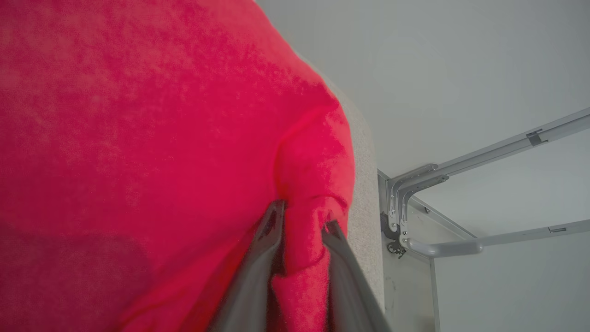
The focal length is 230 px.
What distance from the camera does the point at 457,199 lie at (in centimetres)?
86.8

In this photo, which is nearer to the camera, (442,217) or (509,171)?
(509,171)

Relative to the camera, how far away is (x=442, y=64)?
1.606ft

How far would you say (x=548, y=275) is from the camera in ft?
1.758

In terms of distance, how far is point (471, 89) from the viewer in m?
0.522

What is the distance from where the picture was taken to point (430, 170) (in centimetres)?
76.9

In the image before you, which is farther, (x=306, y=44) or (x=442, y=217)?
(x=442, y=217)

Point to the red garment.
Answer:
[138, 139]

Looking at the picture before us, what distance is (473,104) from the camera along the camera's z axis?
0.552 metres

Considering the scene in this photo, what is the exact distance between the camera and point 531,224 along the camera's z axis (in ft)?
3.028

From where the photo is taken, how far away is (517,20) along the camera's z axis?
0.393 meters

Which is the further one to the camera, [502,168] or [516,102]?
[502,168]

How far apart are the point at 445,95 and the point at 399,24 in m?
0.216

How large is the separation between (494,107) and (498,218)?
624 mm

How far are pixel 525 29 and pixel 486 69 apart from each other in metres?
0.090

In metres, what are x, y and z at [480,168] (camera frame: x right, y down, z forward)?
(0.595, -0.050, 0.713)

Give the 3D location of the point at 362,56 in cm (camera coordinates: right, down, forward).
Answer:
(15.3, -28.8, 51.0)

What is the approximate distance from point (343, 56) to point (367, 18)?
8.9cm
